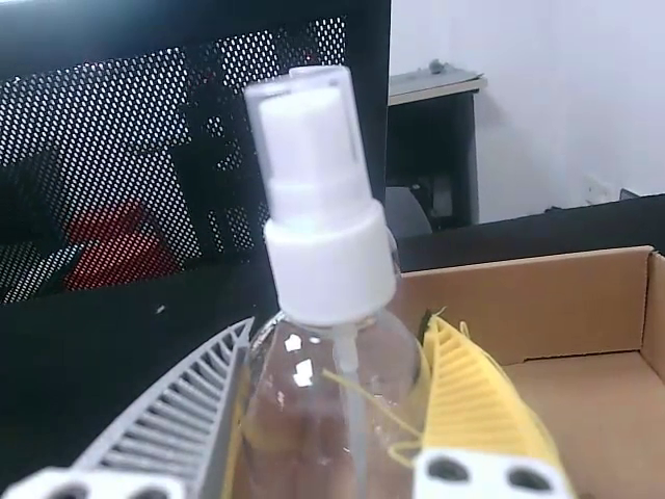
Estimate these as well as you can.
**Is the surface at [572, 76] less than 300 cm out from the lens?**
yes

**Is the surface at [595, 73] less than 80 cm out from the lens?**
no

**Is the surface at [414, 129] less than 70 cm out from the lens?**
no

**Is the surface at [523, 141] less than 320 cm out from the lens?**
yes

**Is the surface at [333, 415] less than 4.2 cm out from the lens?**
no

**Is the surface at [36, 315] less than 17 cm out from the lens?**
no

